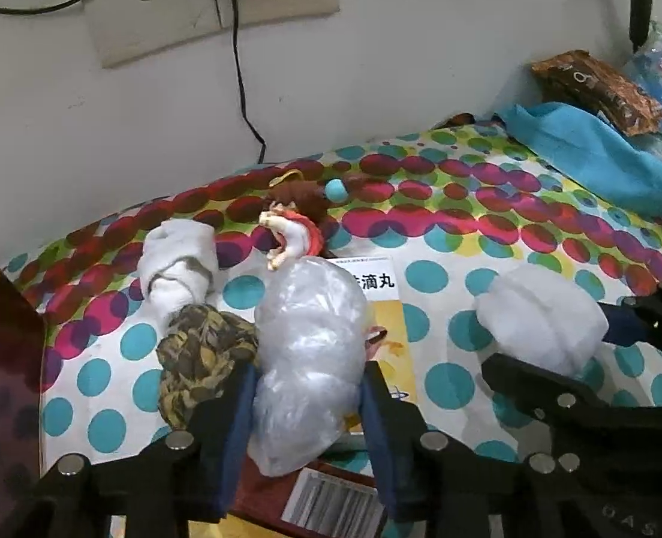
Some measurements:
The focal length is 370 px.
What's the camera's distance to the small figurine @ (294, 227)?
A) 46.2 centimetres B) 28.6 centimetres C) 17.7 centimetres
C
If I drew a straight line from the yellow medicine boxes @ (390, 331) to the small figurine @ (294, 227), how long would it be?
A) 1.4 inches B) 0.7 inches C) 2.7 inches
C
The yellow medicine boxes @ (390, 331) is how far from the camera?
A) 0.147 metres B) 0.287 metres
A
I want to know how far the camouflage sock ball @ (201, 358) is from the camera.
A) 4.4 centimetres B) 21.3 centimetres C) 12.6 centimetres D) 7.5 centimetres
C
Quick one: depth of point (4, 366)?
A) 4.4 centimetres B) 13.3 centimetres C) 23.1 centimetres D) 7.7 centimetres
B
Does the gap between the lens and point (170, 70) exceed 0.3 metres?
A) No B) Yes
A
